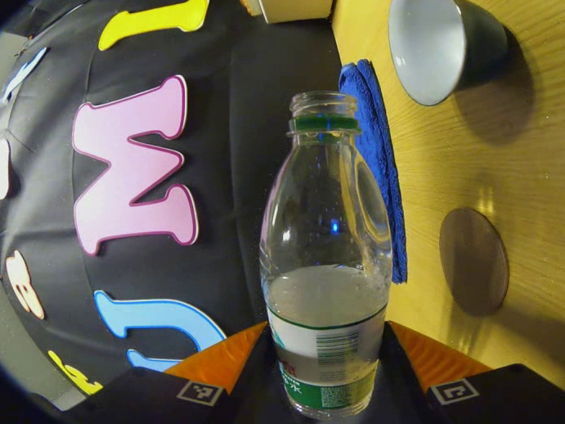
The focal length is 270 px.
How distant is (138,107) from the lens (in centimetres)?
39.8

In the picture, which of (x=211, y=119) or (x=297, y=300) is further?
(x=211, y=119)

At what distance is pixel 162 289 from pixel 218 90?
417mm

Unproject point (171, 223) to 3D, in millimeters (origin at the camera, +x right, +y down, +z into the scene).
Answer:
(-191, 24, 419)

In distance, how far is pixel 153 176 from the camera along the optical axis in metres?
0.411

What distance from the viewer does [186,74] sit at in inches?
15.99

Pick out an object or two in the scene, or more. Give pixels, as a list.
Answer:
- round dark coaster [473, 261]
- water bottle [325, 249]

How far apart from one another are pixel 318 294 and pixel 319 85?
454 mm

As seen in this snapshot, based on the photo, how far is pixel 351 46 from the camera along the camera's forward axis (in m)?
0.347

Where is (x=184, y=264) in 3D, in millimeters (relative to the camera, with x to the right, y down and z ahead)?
(-174, 104, 428)

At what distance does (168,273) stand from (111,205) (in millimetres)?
178

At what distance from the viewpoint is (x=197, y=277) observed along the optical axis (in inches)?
16.98

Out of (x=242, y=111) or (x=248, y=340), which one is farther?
(x=242, y=111)

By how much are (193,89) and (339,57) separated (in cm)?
29.1

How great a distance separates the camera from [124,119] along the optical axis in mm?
400

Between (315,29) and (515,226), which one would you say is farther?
(315,29)

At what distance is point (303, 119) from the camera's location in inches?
3.78

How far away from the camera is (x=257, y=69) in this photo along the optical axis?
1.372 feet
